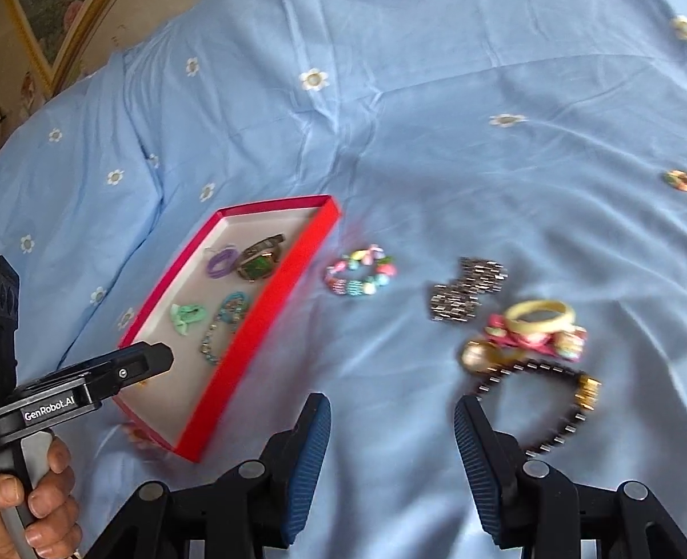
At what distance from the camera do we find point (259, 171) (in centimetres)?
61.6

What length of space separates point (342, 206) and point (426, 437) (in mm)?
302

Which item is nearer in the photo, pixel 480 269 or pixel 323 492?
pixel 323 492

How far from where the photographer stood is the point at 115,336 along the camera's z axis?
501mm

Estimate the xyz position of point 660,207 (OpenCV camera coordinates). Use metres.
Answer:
(0.232, -0.062, 0.178)

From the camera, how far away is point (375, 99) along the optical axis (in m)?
0.501

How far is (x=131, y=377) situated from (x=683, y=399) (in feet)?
0.976

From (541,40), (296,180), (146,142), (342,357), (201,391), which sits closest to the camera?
(342,357)

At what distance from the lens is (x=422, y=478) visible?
0.480 ft

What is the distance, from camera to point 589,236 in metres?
0.201

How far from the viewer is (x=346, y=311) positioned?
266 mm

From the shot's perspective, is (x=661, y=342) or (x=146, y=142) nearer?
(x=661, y=342)

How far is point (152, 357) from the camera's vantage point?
7.70 inches

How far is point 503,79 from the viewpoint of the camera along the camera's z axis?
0.388 m

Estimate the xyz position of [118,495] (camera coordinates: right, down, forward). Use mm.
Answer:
(-199, 172, 211)

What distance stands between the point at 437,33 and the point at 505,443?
555 mm

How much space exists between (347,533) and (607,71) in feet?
1.771

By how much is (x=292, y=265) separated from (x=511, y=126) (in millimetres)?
289

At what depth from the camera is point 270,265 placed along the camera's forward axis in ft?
1.159

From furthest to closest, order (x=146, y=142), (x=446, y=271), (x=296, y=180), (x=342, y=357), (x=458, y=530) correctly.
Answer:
1. (x=146, y=142)
2. (x=296, y=180)
3. (x=446, y=271)
4. (x=342, y=357)
5. (x=458, y=530)

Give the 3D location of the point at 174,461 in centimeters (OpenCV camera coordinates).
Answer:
(-14.7, 14.5, 24.0)

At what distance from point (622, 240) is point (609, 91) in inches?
10.63
